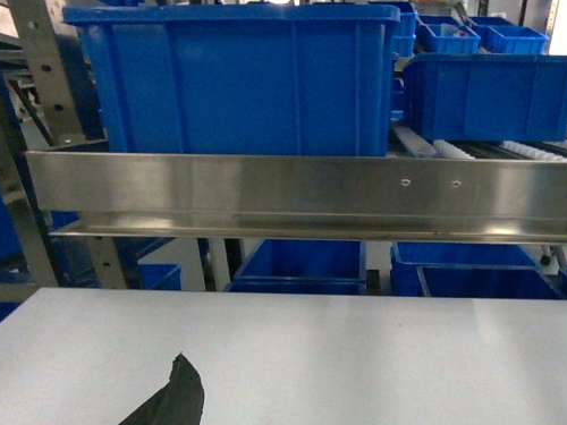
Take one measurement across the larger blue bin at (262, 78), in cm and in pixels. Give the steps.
Physical size ~ 32.7 cm
Opposite edges: (95, 76), (389, 80)
Size in pixels = sqrt((389 - 95)**2 + (80 - 76)**2) = 294 px
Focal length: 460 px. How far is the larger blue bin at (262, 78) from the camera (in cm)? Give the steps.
Distance = focal length * physical size / size in pixels = 460 * 32.7 / 294 = 51.2 cm
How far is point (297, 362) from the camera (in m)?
0.496
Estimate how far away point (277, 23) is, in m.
0.472
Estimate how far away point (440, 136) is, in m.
0.958
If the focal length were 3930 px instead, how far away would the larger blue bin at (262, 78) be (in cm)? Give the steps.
Distance = focal length * physical size / size in pixels = 3930 * 32.7 / 294 = 437.1 cm
